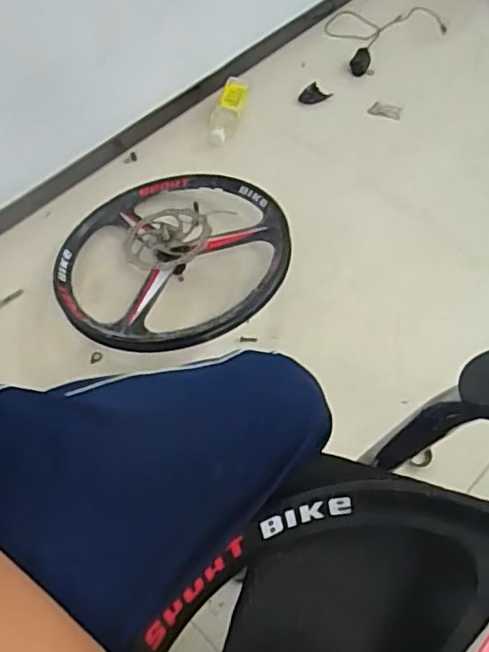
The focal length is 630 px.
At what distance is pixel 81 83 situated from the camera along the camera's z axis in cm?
119.3

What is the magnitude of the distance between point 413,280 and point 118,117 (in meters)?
0.70

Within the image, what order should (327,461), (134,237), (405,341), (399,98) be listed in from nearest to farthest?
(327,461), (134,237), (405,341), (399,98)

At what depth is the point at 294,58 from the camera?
58.46 inches

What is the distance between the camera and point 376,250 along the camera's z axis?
3.956 feet

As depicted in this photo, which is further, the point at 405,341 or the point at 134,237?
the point at 405,341

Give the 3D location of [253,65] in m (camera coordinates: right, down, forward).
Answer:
(0.022, -0.636, 1.531)

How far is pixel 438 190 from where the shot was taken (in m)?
1.20

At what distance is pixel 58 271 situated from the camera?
1.11 meters

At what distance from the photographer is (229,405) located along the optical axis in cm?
51.5

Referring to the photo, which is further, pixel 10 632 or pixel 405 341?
pixel 405 341

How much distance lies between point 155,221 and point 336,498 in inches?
30.77

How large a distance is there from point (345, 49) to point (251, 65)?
0.23 m

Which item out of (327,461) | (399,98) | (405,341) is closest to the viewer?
(327,461)

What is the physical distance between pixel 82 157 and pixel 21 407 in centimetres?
92.0

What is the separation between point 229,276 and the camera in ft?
4.11

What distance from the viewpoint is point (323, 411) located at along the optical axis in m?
0.54

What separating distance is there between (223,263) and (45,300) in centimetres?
34.0

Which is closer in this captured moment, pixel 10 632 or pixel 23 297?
pixel 10 632

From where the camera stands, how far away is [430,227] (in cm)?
119.8

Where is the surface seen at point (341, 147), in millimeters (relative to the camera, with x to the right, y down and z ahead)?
(208, -384, 1347)

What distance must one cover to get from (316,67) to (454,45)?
31.5cm

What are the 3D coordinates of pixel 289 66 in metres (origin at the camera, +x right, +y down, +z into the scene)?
(0.107, -0.610, 1.471)
